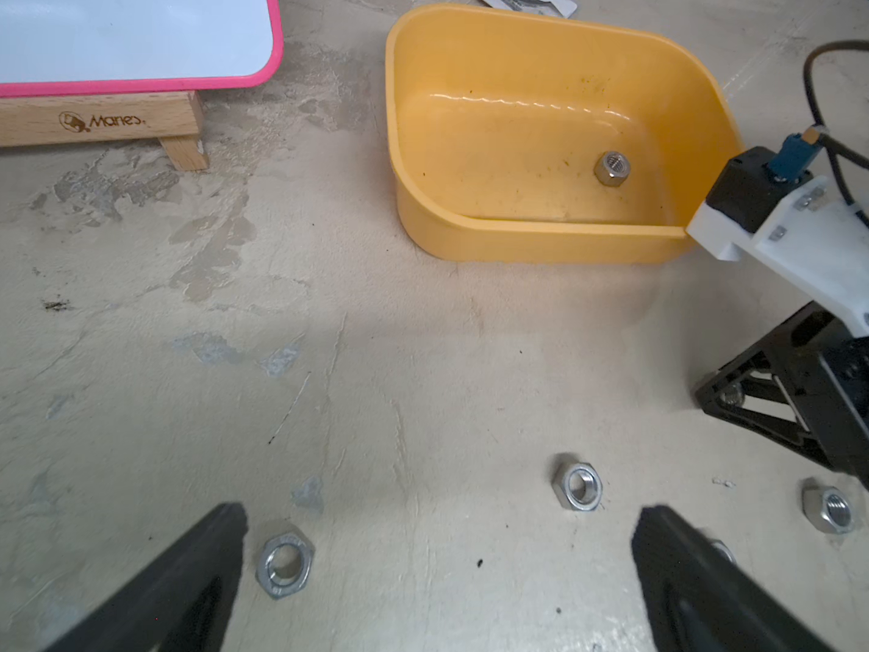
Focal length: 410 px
What is the separation between the fingertips and the nut seen at (829, 512)? (in mm)
approx. 299 millimeters

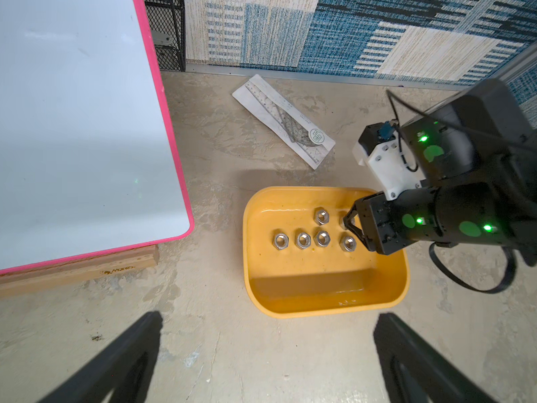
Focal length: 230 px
What is the separation between the fingertips and the wooden strip? (in mm)
approx. 313 millimeters

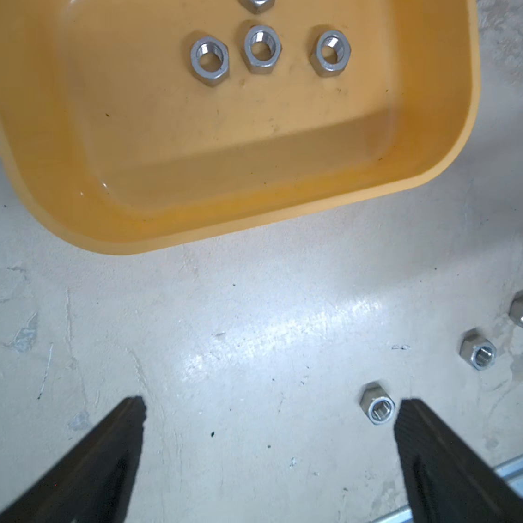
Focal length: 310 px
What is the separation between the fingertips and the nut seen at (479, 350)? (in mm)
approx. 249 millimeters

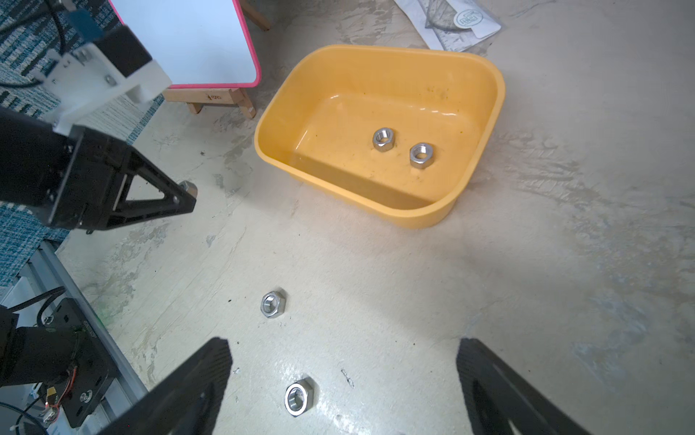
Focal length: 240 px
What is the separation between the fingertips and the nut seen at (300, 392)? (in mm)
approx. 182 millimeters

